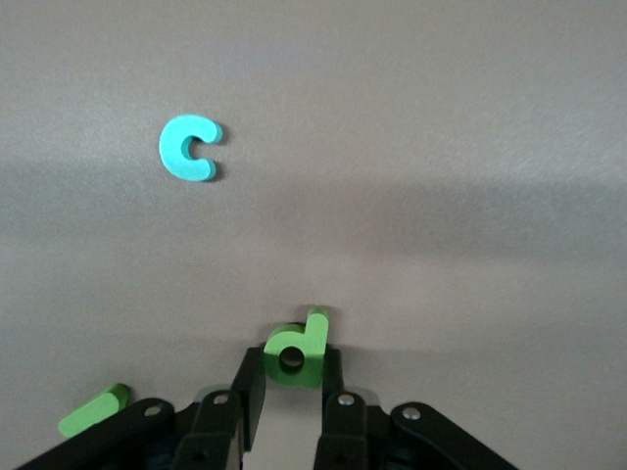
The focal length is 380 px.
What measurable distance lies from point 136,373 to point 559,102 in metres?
0.206

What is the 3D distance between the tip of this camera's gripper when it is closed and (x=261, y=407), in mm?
17

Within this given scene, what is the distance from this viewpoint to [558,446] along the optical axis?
0.162 metres

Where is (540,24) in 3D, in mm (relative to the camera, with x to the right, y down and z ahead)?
(82, -78, 138)

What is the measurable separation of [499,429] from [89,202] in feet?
0.651

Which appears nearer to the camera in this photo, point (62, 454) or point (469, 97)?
point (62, 454)

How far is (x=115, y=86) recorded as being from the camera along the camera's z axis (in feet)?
0.488

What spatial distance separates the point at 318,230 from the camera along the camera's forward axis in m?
0.153

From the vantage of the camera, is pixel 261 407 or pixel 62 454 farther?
pixel 261 407

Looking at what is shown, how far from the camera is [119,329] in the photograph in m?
0.164

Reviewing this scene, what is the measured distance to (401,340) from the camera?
0.158 meters

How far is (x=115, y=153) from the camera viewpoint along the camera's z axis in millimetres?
153

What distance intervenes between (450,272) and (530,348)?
0.047m

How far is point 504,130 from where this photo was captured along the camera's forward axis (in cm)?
14.4

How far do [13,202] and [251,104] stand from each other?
0.109 m

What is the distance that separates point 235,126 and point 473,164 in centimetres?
9.4

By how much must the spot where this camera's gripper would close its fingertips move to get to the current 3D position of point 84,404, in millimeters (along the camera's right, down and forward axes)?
(-91, 10, 1)

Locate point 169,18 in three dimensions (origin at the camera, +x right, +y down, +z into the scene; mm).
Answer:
(-56, -85, 144)

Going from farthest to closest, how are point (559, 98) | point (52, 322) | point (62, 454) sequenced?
point (52, 322), point (559, 98), point (62, 454)

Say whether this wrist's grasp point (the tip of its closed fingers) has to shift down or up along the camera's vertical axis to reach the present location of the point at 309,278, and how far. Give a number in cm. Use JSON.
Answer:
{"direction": "up", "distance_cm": 4.6}

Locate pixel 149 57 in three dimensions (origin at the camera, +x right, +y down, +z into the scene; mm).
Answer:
(-65, -71, 146)

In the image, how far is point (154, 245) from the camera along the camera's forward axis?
0.158 m

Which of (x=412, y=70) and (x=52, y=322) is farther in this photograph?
(x=52, y=322)

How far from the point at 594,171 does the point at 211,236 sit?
0.152 metres

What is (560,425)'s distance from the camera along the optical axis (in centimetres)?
16.1

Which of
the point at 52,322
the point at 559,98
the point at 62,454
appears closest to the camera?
the point at 62,454

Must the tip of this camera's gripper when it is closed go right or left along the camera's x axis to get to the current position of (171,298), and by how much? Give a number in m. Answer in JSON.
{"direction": "left", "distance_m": 0.051}
